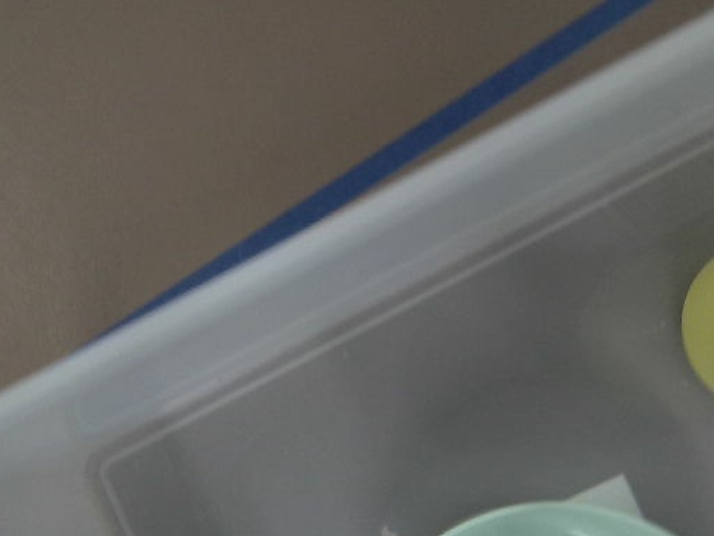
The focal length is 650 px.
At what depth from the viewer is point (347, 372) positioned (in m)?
0.231

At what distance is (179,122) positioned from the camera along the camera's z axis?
9.84 inches

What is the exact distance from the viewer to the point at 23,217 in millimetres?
250

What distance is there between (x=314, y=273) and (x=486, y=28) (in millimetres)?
142

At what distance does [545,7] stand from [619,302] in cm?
11.3

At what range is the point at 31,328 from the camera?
244 millimetres

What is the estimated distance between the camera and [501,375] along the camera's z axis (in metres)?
0.227

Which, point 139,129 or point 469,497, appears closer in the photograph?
point 469,497

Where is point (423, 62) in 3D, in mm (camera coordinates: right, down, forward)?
(25, -77, 246)

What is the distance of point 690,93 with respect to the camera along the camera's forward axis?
0.181m

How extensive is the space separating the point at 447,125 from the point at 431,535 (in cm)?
14.7

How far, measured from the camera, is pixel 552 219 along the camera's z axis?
233 mm

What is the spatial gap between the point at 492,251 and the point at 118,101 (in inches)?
5.98

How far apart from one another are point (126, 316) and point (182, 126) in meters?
0.074

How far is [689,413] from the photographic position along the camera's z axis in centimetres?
22.1

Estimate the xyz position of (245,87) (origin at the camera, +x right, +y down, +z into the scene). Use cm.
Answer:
(-4.2, -6.8, 25.0)

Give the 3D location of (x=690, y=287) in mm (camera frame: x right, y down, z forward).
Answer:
(115, 7, 222)

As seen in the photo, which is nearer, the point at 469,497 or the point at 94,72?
the point at 469,497

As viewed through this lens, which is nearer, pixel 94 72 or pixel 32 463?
pixel 32 463

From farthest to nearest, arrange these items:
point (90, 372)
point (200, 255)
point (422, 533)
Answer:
point (200, 255) → point (422, 533) → point (90, 372)

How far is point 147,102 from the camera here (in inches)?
9.91

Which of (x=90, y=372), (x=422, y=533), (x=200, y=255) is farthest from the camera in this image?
(x=200, y=255)

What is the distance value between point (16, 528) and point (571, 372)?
20.7 cm
